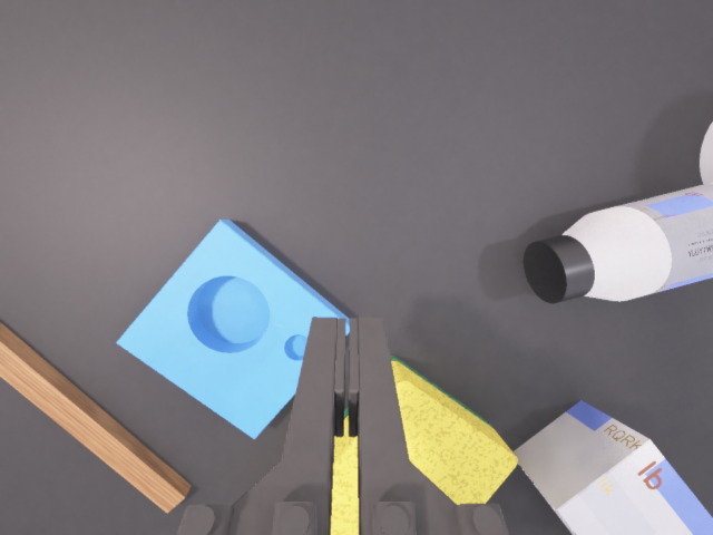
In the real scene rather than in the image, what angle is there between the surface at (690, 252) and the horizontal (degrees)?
1°.

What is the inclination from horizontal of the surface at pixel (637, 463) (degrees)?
13°.

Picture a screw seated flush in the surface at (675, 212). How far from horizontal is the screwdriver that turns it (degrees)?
42°.

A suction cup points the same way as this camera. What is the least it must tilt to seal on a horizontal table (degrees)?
10°.

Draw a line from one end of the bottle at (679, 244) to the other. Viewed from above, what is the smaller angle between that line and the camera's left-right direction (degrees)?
13°.

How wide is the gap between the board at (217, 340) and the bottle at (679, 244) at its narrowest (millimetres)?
93 millimeters.

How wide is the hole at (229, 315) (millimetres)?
37 millimeters.

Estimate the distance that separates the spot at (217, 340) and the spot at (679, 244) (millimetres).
208 millimeters.

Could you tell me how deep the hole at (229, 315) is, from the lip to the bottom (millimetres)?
12 millimeters.

